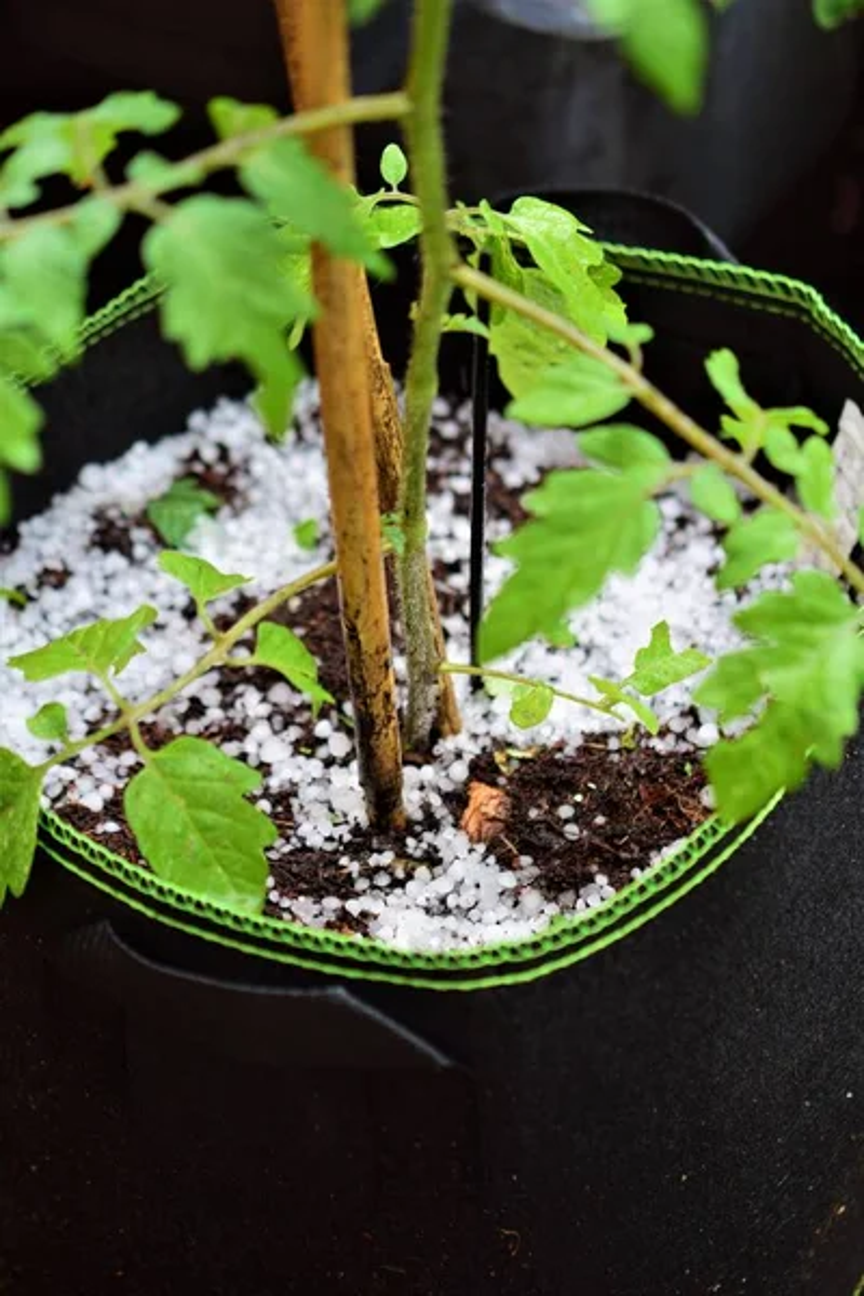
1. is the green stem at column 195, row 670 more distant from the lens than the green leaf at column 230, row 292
Yep
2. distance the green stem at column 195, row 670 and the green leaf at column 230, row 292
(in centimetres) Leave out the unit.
24
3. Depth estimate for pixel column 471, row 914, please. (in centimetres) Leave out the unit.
98
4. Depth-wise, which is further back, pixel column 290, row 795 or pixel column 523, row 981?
pixel column 290, row 795
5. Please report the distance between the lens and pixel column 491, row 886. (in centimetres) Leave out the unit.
99
